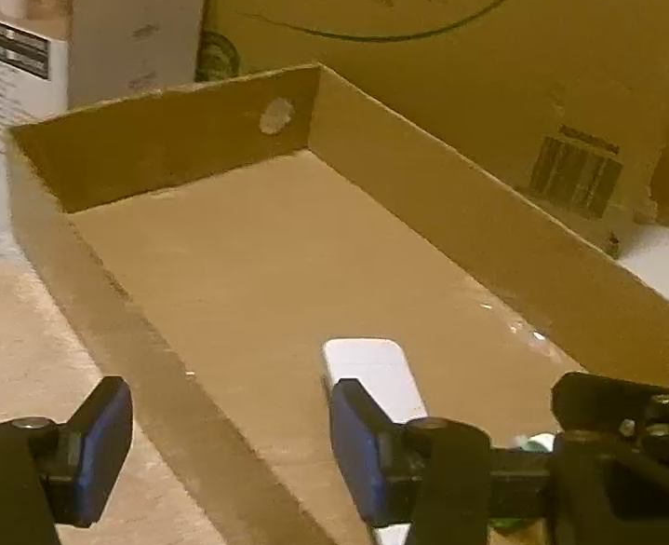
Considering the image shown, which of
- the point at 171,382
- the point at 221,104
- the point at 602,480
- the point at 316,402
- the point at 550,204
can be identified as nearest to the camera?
the point at 602,480

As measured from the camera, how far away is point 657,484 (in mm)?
84

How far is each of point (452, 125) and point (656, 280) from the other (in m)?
0.17

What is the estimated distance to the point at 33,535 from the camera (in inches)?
2.72

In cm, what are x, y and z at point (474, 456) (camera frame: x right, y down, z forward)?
(2.1, 2.6, 9.6)

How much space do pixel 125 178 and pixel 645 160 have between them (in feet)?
1.03

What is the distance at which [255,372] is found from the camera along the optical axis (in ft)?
1.01

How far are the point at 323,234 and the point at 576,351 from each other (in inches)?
6.19

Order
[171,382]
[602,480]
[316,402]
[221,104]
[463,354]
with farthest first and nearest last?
[221,104] > [463,354] > [316,402] > [171,382] > [602,480]

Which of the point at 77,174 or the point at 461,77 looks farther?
the point at 461,77

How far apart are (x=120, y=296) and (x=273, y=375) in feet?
0.30

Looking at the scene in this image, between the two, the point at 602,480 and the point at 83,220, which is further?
the point at 83,220

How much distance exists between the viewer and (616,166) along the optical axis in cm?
40.5

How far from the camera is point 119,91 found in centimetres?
39.0

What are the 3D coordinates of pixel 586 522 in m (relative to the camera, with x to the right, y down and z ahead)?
(0.030, 0.029, 0.074)

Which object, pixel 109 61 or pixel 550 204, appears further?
pixel 550 204

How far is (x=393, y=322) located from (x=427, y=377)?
0.04m

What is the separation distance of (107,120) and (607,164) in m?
0.30

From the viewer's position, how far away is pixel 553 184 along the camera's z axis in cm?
42.7

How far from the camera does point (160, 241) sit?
362 mm

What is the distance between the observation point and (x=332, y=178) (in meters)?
0.45

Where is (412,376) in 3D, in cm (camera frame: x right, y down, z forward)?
(3.8, 4.9, 32.7)

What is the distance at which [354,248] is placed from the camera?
393 millimetres
